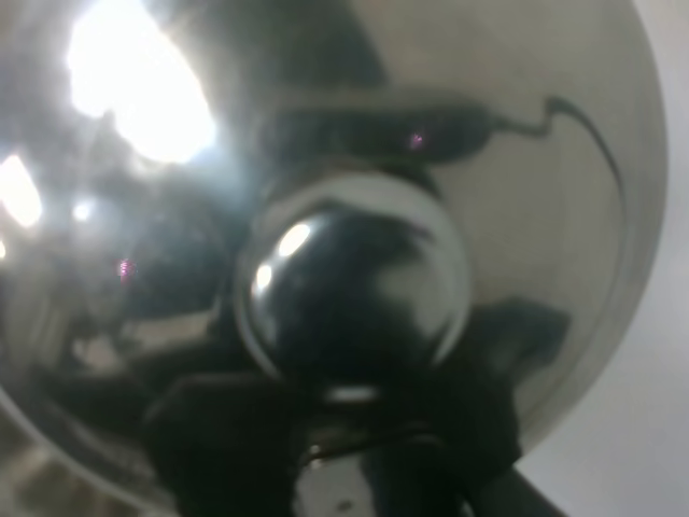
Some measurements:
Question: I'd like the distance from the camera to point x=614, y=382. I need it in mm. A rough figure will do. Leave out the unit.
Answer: 275

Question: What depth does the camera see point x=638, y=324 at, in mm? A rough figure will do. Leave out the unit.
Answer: 280

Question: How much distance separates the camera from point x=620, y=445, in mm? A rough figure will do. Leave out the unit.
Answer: 274

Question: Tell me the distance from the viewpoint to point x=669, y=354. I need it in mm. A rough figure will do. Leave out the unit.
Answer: 283

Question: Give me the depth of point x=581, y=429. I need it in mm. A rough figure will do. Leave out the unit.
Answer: 270

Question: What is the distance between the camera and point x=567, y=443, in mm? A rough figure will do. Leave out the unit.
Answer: 268

